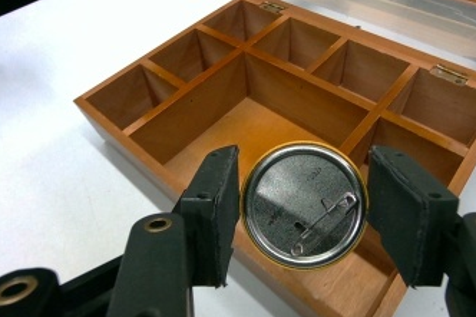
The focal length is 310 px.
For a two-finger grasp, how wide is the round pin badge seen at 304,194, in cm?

3.7cm.

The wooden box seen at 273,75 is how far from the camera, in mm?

257mm.

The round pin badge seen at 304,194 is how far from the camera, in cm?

9.2cm.

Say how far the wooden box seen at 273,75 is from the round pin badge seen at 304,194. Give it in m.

0.181m.

